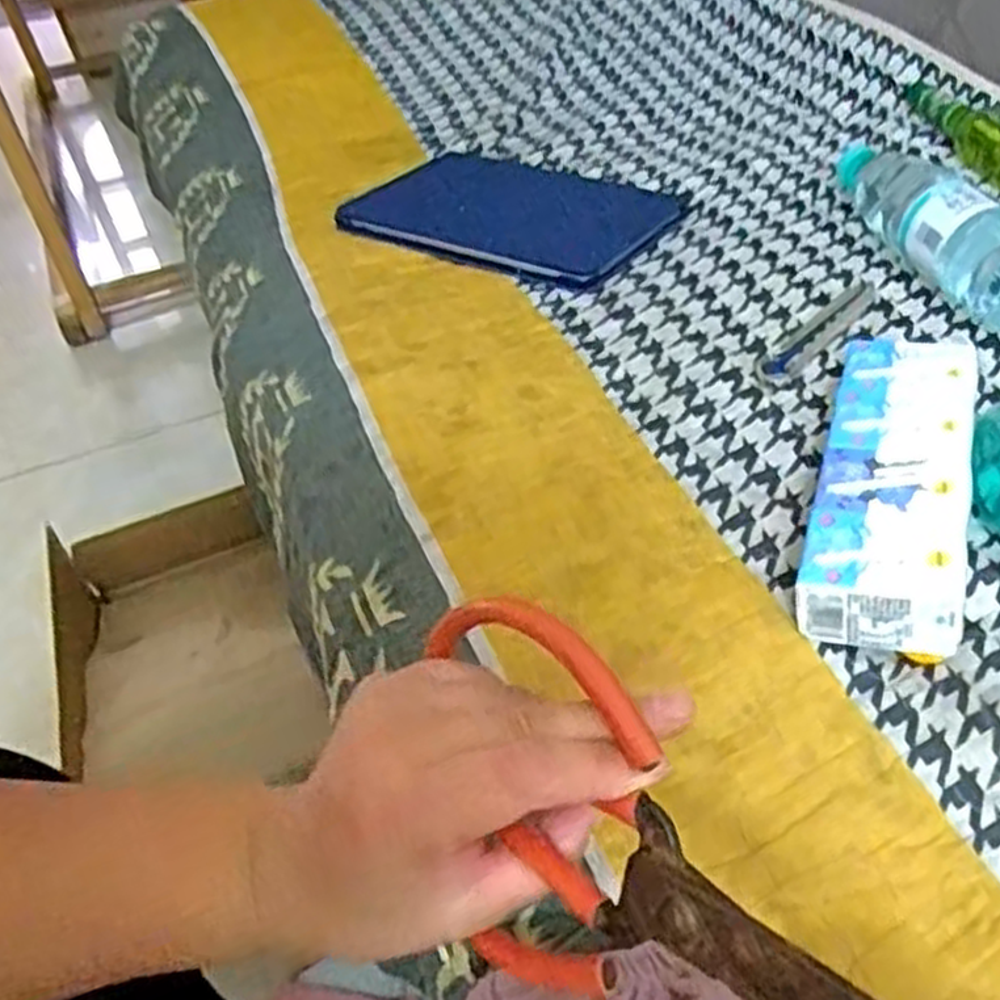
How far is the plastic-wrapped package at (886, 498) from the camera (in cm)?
51.6
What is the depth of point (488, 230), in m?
0.78
